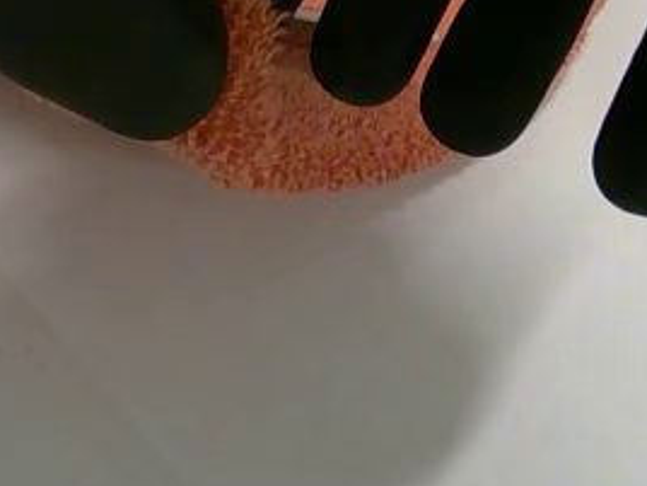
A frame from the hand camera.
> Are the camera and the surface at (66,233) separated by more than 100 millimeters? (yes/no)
Yes.
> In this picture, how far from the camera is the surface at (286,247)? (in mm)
Estimated at 191 millimeters.
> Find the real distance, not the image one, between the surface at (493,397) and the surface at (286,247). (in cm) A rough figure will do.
Straight line: 5 centimeters.
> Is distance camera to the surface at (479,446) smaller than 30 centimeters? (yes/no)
Yes.
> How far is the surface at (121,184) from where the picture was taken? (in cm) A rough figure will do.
Roughly 18 centimeters from the viewpoint.
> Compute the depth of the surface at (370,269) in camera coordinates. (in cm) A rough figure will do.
That's 20 centimeters.
